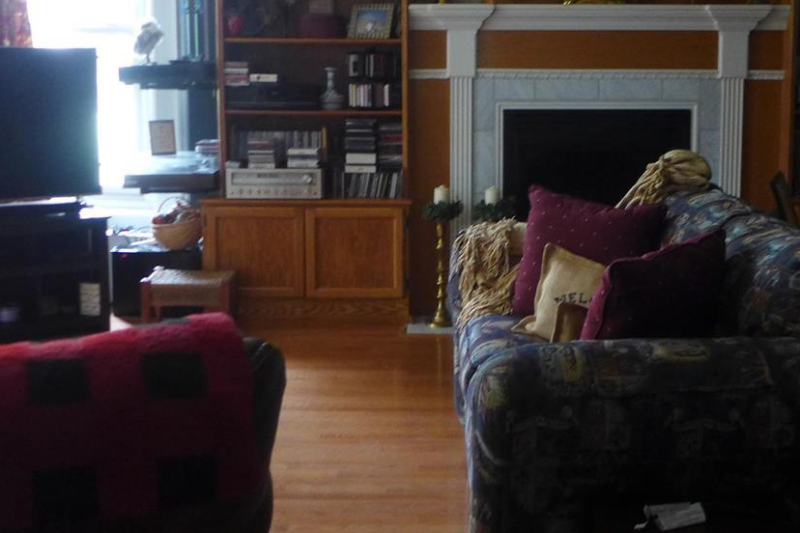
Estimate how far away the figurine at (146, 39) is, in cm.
503.8
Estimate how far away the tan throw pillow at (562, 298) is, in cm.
276.7
